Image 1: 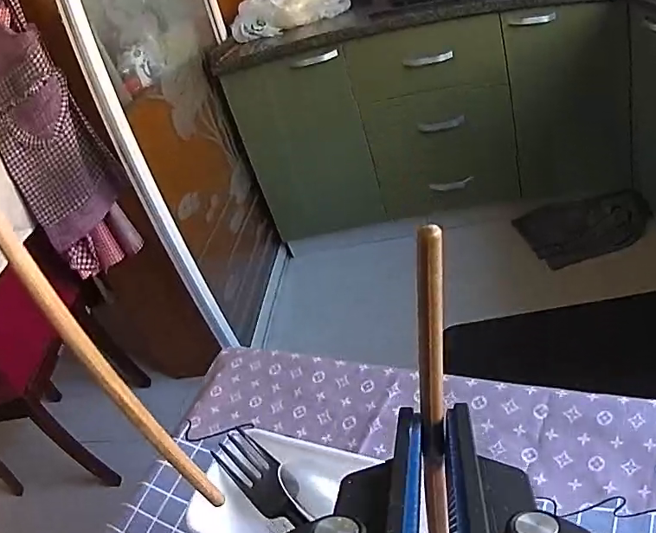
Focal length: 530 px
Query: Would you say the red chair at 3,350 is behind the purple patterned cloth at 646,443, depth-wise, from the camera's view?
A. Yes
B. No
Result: A.
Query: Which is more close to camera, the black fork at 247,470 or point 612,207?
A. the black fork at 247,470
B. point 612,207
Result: A.
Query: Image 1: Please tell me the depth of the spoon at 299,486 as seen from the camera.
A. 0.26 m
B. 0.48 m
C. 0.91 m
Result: A.
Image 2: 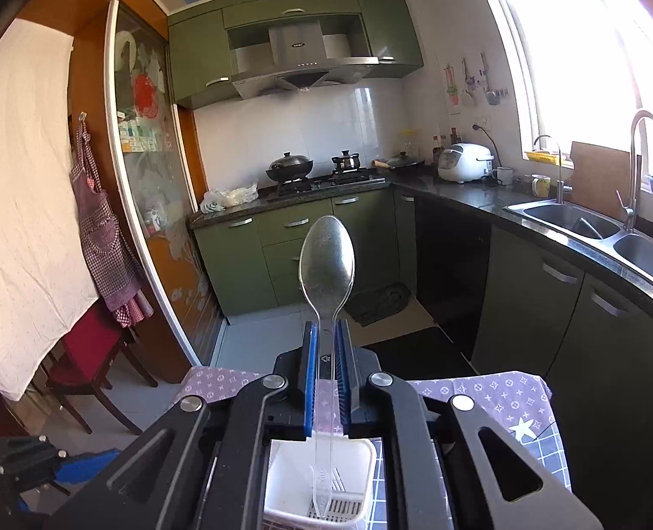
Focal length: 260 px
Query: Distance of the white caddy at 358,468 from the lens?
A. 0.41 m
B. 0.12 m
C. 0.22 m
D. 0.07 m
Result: B.
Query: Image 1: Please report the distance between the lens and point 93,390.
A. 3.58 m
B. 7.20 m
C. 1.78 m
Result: C.
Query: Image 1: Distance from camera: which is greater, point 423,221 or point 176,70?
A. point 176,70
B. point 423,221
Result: B.
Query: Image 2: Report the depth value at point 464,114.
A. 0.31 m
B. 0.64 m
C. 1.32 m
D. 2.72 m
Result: C.
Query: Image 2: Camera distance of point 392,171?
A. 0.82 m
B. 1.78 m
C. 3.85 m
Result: B.
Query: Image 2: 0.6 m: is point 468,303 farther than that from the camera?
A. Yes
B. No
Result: A.
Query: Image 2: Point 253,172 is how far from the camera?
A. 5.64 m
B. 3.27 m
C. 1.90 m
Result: C.
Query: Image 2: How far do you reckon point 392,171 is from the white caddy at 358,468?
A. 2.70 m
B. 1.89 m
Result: B.
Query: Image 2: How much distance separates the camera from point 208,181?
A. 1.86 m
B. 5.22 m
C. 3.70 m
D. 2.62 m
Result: A.
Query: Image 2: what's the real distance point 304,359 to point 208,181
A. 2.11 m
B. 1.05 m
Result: A.
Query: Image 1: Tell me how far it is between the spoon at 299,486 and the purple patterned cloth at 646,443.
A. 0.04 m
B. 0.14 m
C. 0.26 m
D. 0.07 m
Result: C.
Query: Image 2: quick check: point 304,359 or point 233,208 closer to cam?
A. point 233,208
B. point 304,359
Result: B.
